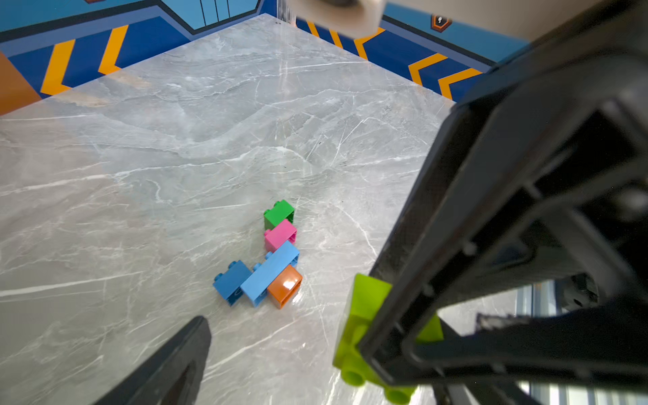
Which is the closer of the two, the spot at pixel (166, 246) or the spot at pixel (163, 167)?
spot at pixel (166, 246)
nearer the camera? the spot at pixel (416, 140) or the spot at pixel (455, 363)
spot at pixel (455, 363)
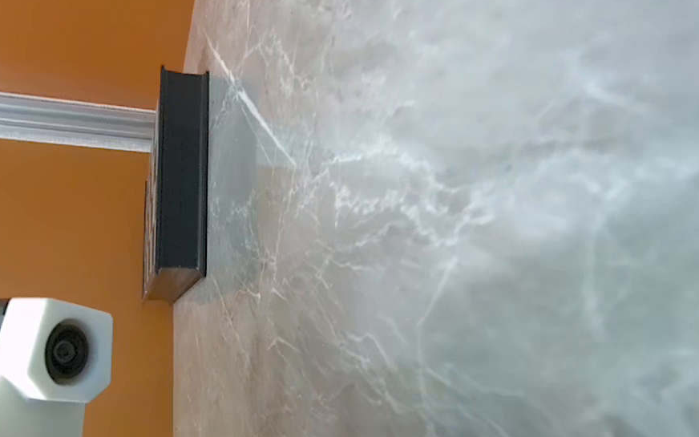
Which is the closer of the two, the spot at pixel (317, 292) or the spot at pixel (191, 167)?
spot at pixel (317, 292)
nearer the camera? the spot at pixel (636, 224) or the spot at pixel (15, 318)
spot at pixel (636, 224)
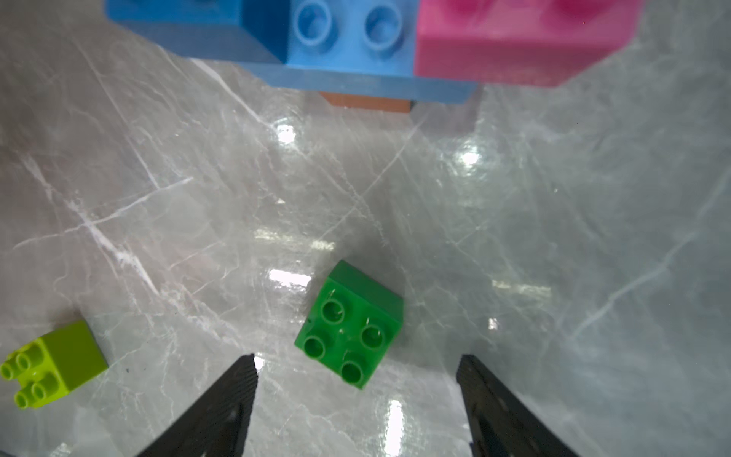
Which is the closer of the two, the spot at pixel (199, 337) or the spot at pixel (91, 428)?
spot at pixel (199, 337)
nearer the camera? the spot at pixel (654, 216) or the spot at pixel (130, 235)
spot at pixel (654, 216)
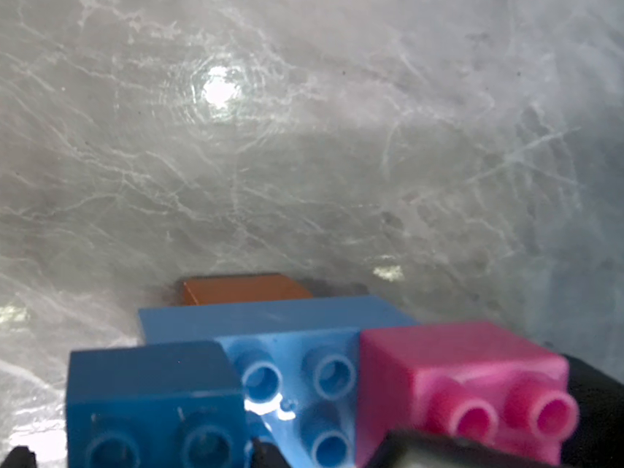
Which is the closer of the two, the spot at pixel (367, 401) or the spot at pixel (519, 226)?
spot at pixel (367, 401)
nearer the camera? the spot at pixel (612, 129) or the spot at pixel (9, 150)
spot at pixel (9, 150)
